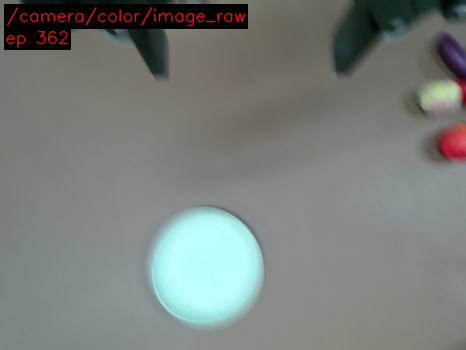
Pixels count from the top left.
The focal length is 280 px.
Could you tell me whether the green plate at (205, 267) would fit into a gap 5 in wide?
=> No
